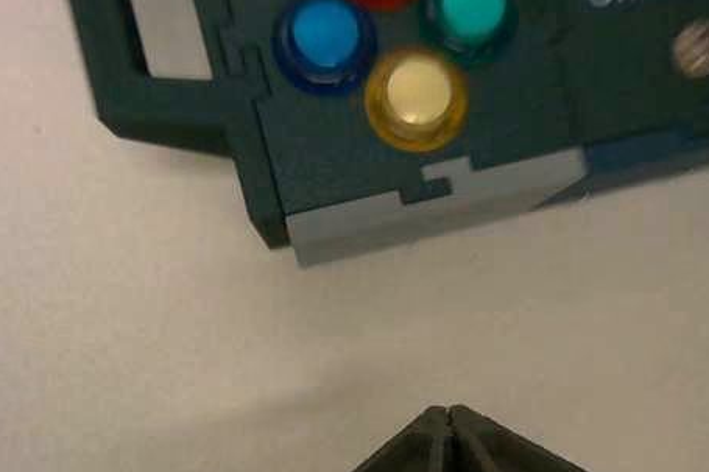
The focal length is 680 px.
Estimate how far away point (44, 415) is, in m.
0.29
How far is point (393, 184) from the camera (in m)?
0.21
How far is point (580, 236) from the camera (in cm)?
31.1
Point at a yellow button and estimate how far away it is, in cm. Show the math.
Position in the image: (418, 86)
Edges: (365, 99), (466, 99)
Span in the image = 466 - 365 = 101 px
Real span: about 3.2 cm
Distance = focal length * real span / span in the image = 680 * 3.2 / 101 = 21.5 cm
